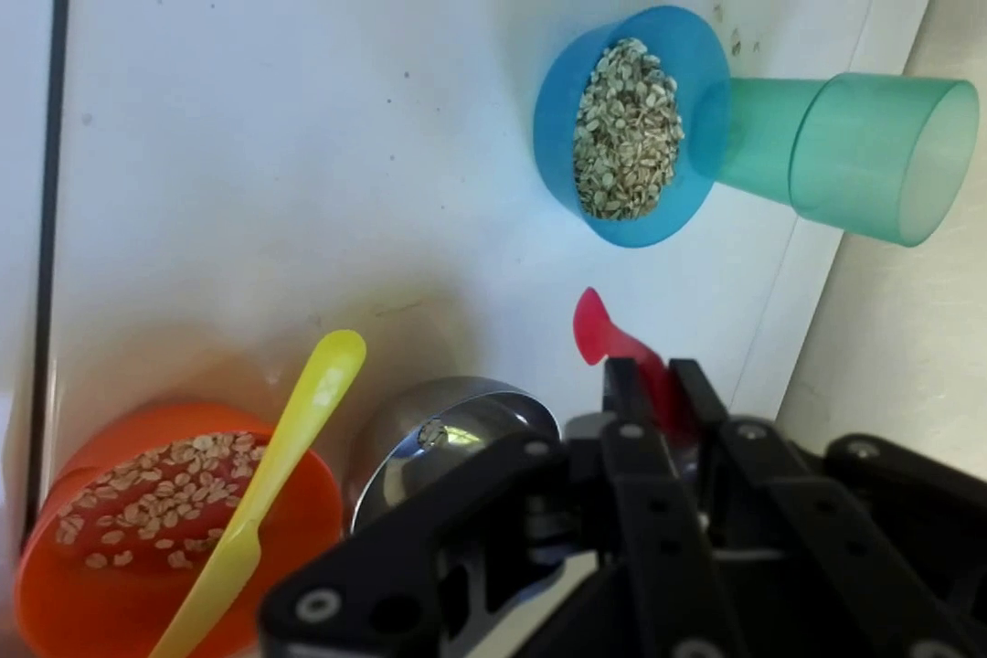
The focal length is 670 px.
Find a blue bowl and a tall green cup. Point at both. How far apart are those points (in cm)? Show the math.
Blue bowl: pixel (678, 37), depth ≈ 35.9 cm
Tall green cup: pixel (853, 144), depth ≈ 34.1 cm
Gap across the image ≈ 10.5 cm
Depth gap = 35.9 - 34.1 = 1.8 cm
Distance = √(gap across the image² + depth gap²) = √(10.5² + 1.8²) = 10.7 cm
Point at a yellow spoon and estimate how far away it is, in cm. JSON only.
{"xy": [341, 350], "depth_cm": 25.7}
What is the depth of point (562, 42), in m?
0.341
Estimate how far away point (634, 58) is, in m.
0.363
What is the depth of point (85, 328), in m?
0.257
